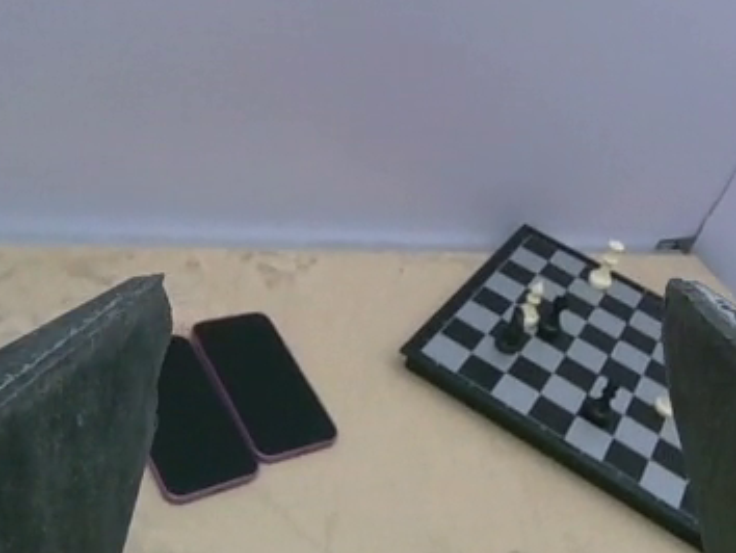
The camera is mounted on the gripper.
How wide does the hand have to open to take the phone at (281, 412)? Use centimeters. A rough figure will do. 6cm.
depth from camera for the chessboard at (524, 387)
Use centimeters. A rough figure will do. 79cm.
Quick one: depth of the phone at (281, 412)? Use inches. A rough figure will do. 27in.
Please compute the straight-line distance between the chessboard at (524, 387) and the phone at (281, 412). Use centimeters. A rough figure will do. 22cm.
